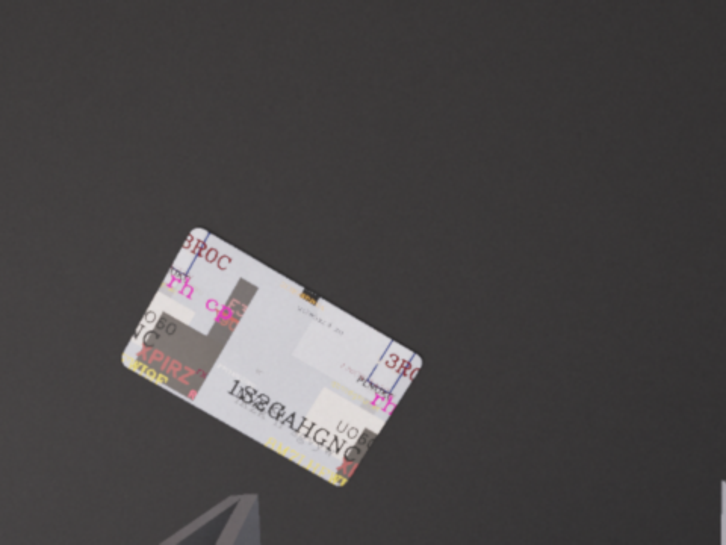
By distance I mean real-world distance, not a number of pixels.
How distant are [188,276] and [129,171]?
0.038 meters

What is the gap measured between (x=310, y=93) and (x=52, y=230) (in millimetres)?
95

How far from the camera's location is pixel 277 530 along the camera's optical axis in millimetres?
312

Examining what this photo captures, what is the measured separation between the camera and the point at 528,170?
10.96 inches

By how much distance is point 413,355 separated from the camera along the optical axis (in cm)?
29.3

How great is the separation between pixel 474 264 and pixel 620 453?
8.2 cm

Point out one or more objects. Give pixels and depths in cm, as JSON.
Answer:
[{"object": "card", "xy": [269, 358], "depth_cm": 29.7}]

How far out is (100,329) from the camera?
300 mm

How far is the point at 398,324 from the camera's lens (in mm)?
292

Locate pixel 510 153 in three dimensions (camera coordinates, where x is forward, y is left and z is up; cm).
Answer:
(27.8, -4.6, 3.7)

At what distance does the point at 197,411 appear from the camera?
0.304 metres

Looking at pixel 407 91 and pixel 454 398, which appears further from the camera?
pixel 454 398

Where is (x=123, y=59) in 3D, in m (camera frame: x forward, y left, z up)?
(0.280, 0.074, 0.065)

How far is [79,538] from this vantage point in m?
0.318

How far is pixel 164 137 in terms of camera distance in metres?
0.285

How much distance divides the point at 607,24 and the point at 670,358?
0.354 ft
